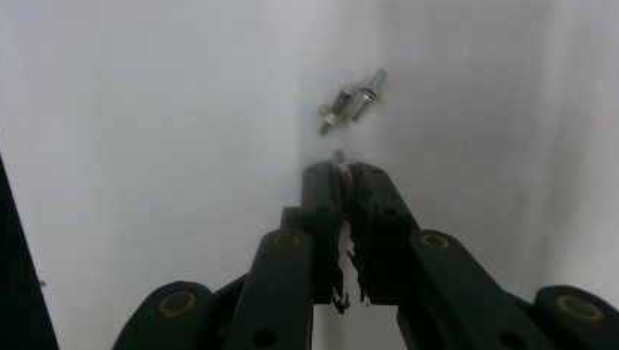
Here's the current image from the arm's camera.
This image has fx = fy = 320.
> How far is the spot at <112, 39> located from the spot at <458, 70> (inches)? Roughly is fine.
4 inches
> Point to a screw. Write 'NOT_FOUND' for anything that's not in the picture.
<337, 157>
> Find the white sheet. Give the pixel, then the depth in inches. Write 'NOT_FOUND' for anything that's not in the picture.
<142, 109>, 4 inches
